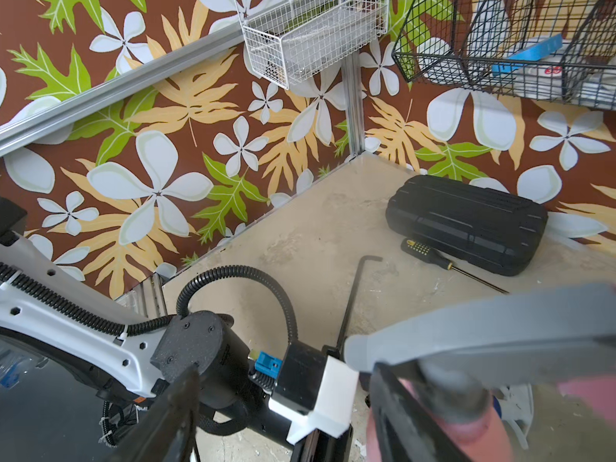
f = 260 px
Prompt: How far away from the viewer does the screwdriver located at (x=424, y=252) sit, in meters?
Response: The camera is 0.506 meters from the screwdriver located at (x=424, y=252).

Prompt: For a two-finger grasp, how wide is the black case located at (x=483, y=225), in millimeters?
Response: The black case located at (x=483, y=225): about 141 millimeters.

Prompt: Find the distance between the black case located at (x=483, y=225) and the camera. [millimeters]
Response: About 458 millimeters.

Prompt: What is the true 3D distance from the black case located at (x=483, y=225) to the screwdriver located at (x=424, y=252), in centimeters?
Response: It comes to 10.4 centimeters.

